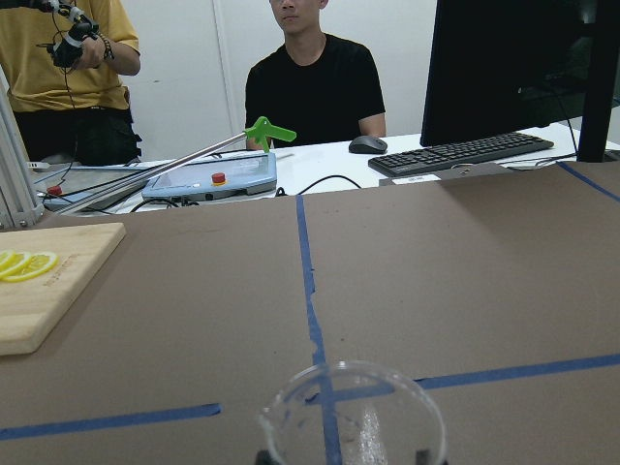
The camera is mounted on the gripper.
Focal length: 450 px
Compared with the spot at pixel (83, 150), is the spot at pixel (167, 181) farther from the camera? Write 1 for yes and 0 for no.
0

which one closer to camera, the spot at pixel (366, 325) or the spot at pixel (7, 216)? Reply in plain English.
It looks like the spot at pixel (366, 325) is nearer.

Camera-to-spot at pixel (180, 324) range? I need it in cm. Reply in plain English.
Estimated at 40.1cm.

Quick one: the spot at pixel (21, 301) or the spot at pixel (187, 173), which is farther out from the camera? Reply in plain English.
Farther: the spot at pixel (187, 173)

Between the spot at pixel (7, 216) and the spot at pixel (180, 324), what's the distance? I need it in cm. Reply in plain English.
Estimated: 38.7cm.

